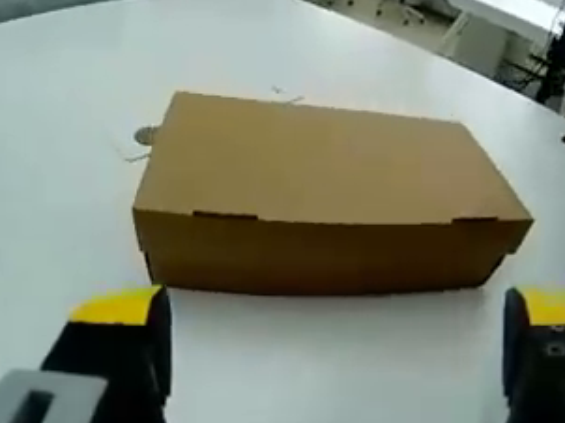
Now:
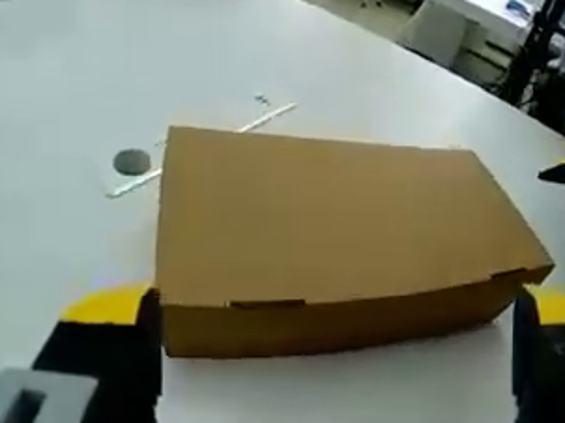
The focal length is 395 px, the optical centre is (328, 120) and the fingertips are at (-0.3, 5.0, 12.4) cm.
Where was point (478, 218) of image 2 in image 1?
[458, 175]
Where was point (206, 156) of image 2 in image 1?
[204, 114]
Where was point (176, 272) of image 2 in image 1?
[157, 194]
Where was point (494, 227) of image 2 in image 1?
[474, 183]
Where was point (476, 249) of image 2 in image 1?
[447, 197]
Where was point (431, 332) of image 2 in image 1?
[415, 286]
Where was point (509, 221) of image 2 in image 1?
[489, 179]
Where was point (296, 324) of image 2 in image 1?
[271, 252]
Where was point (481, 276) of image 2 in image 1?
[448, 218]
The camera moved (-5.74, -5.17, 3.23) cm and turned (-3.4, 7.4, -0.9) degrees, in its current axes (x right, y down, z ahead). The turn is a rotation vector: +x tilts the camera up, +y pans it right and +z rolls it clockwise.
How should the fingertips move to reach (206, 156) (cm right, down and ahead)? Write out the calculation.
In image 1: (204, 114)
Lens distortion: small
Corrected for the turn = (204, 114) rotated by (3.4, -7.4, 0.9) degrees = (145, 87)
Parallax in y = 87 - 156 = -69 px
Pixels from centre = 87 - 120 = -33 px
Depth = (focal length · move down - pixels from centre · move ahead) / parallax = (395 · (-5.17) - (-33) · 3.23) / (-69) = (-2042.15 - (-106.59)) / (-69) = -1935.56 / (-69) = 28.1 cm
Right of the camera ≈ -9.0 cm
Down from the camera ≈ 2.6 cm
Offset = (right, down, depth) - fingertips = (-9.0, 2.6, 28.1) - (-0.3, 5.0, 12.4) = (-8.7, -2.4, 15.7) cm
Between the fingers? no
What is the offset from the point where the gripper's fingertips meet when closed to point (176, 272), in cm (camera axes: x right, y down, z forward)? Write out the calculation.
In image 1: (157, 194)
Lens distortion: too large to triangulate
Depth ≈ 19.0 cm
Right of the camera ≈ -8.2 cm
Down from the camera ≈ 8.2 cm
Offset = (right, down, depth) - fingertips = (-8.2, 8.2, 19.0) - (-0.3, 5.0, 12.4) = (-7.9, 3.2, 6.6) cm
Between the fingers? no
